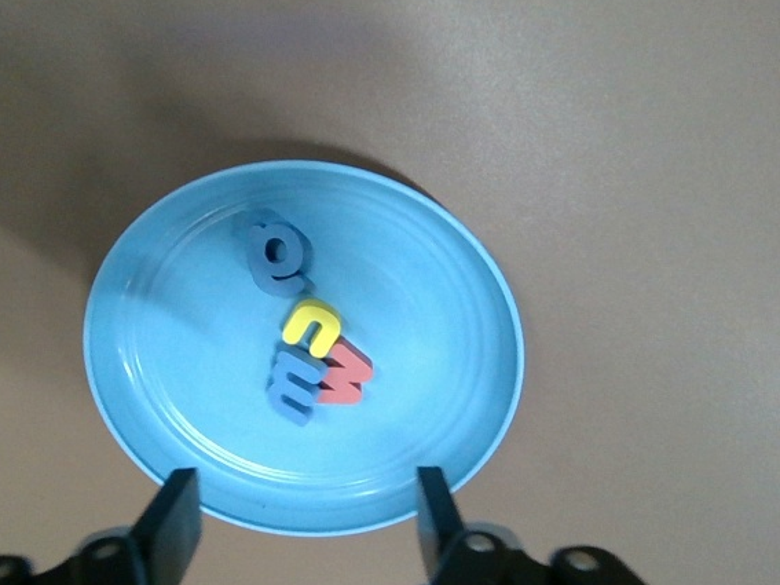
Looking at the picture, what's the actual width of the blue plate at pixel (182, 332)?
19.3 cm
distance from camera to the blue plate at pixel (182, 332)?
25.2 cm
